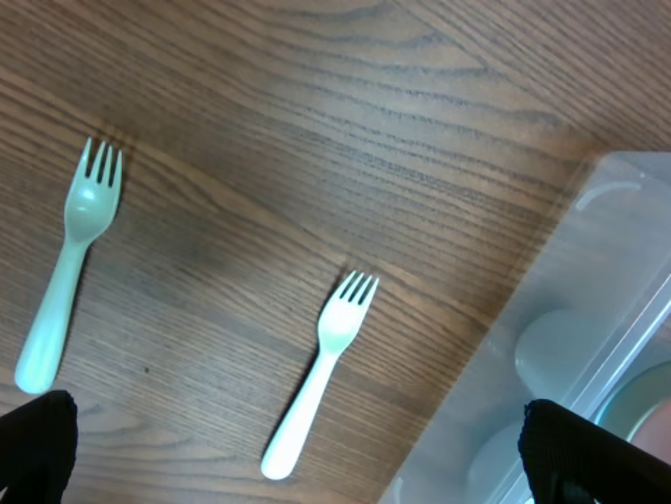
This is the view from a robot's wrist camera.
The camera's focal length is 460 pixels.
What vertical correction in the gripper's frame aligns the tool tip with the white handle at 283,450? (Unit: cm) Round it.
18 cm down

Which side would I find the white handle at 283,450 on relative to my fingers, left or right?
left

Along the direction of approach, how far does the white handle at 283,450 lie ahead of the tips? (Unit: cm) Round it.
14 cm

